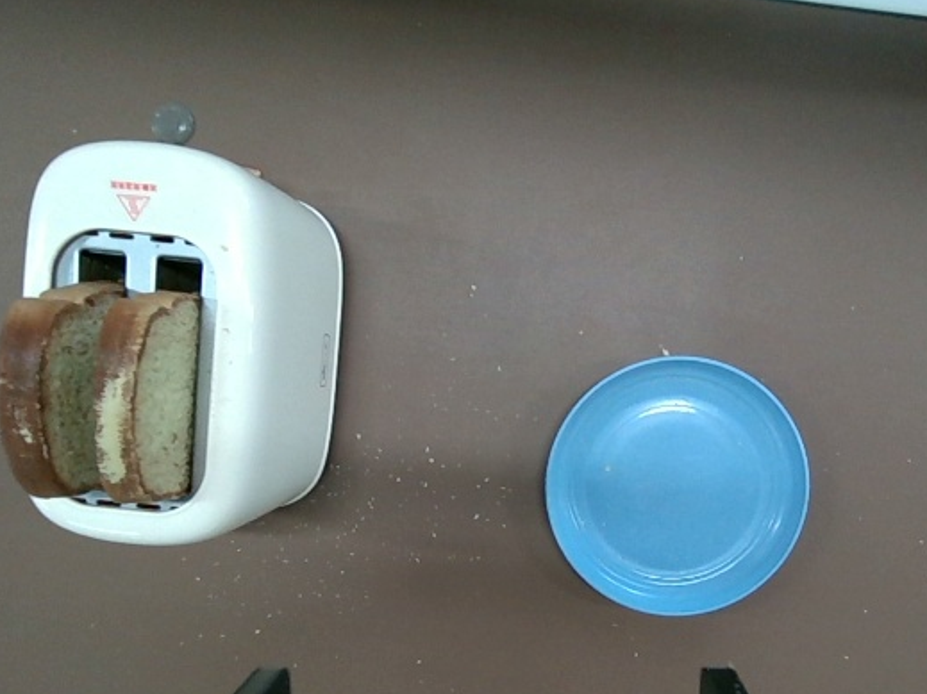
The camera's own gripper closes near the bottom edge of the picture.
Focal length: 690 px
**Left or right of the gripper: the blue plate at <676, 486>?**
right

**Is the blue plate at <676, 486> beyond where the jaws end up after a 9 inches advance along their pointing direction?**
yes

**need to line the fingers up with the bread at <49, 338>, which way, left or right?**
left

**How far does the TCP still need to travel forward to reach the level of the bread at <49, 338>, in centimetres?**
15.9 centimetres

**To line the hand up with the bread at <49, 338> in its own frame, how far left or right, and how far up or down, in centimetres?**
21.7 centimetres to the left, 8.7 centimetres up

